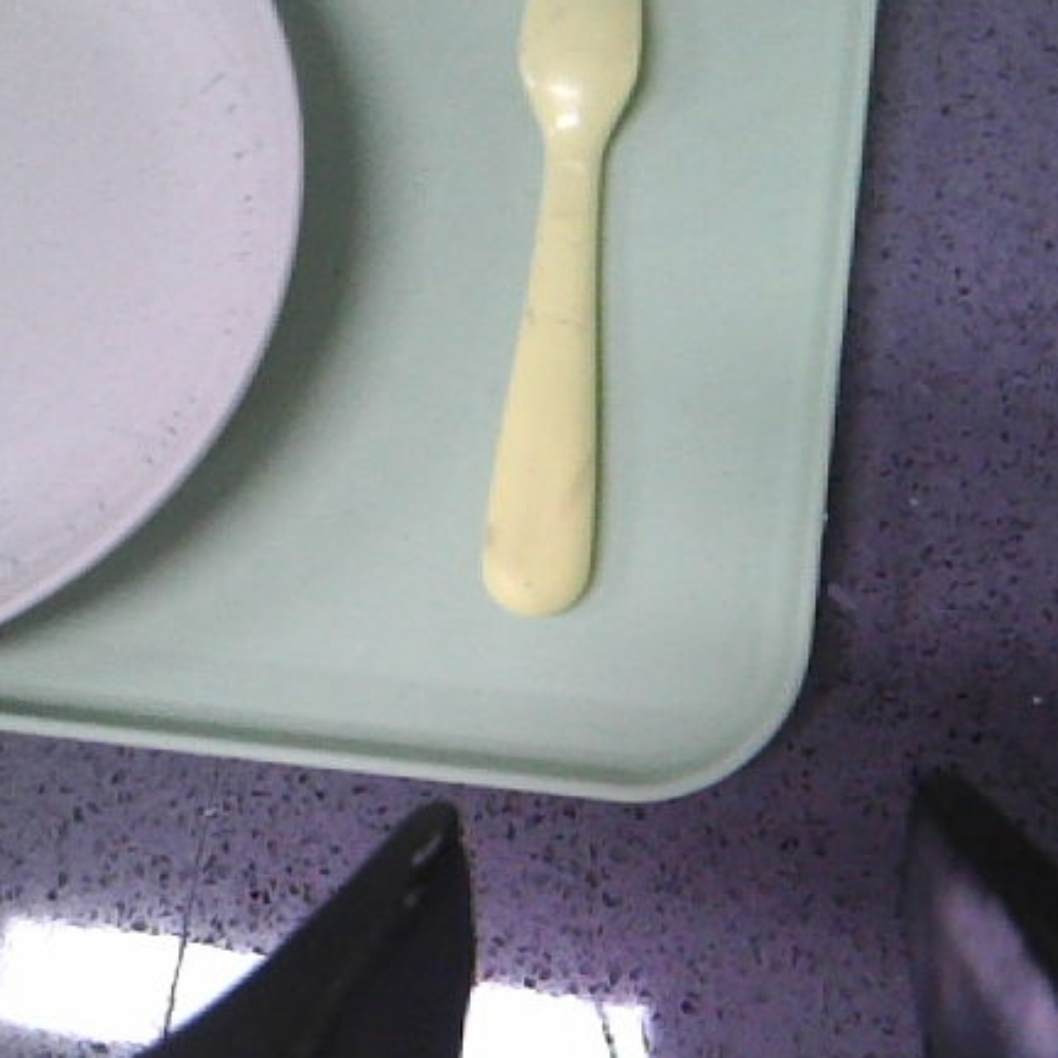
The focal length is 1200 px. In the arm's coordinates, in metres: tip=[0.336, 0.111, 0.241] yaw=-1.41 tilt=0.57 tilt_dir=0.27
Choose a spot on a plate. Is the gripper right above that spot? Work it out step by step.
Plate: at (104, 140)
Spot straight below the gripper: (748, 845)
Offset right in the image ≈ -0.135 m
Offset up in the image ≈ 0.153 m
Image right, in the arm's axes = (cos(yaw), sin(yaw)) = (cos(-1.41), sin(-1.41)) = (0.160, -0.987)
Image up, in the arm's axes = (-sin(yaw), cos(yaw)) = (0.987, 0.160)
Move = offset right × image right + offset up × image up = -0.135 × (0.160, -0.987) + 0.153 × (0.987, 0.160) = (0.129, 0.158) m
Goal = tip + move = (0.336, 0.111) + (0.129, 0.158) = (0.465, 0.269) m
Length of the move = √(0.129² + 0.158²) = 0.204 m
Lined up (within 0.02 m)? 0.204 ≥ 0.02, so no
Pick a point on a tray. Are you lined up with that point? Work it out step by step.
Tray: at (300, 615)
Spot straight below the gripper: (748, 845)
Offset right in the image ≈ -0.091 m
Offset up in the image ≈ 0.048 m
Image right, in the arm's axes = (cos(yaw), sin(yaw)) = (cos(-1.41), sin(-1.41)) = (0.160, -0.987)
Image up, in the arm's axes = (-sin(yaw), cos(yaw)) = (0.987, 0.160)
Move = offset right × image right + offset up × image up = -0.091 × (0.160, -0.987) + 0.048 × (0.987, 0.160) = (0.033, 0.097) m
Goal = tip + move = (0.336, 0.111) + (0.033, 0.097) = (0.369, 0.208) m
Length of the move = √(0.033² + 0.097²) = 0.102 m
Lined up (within 0.02 m)? 0.102 ≥ 0.02, so no
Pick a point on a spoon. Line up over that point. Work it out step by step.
Spoon: at (576, 35)
Spot straight below the gripper: (748, 845)
Offset right in the image ≈ -0.032 m
Offset up in the image ≈ 0.173 m
Image right, in the arm's axes = (cos(yaw), sin(yaw)) = (cos(-1.41), sin(-1.41)) = (0.160, -0.987)
Image up, in the arm's axes = (-sin(yaw), cos(yaw)) = (0.987, 0.160)
Move = offset right × image right + offset up × image up = -0.032 × (0.160, -0.987) + 0.173 × (0.987, 0.160) = (0.166, 0.059) m
Goal = tip + move = (0.336, 0.111) + (0.166, 0.059) = (0.502, 0.170) m
Length of the move = √(0.166² + 0.059²) = 0.176 m
Lined up already (within 0.02 m)? 0.176 ≥ 0.02, so no
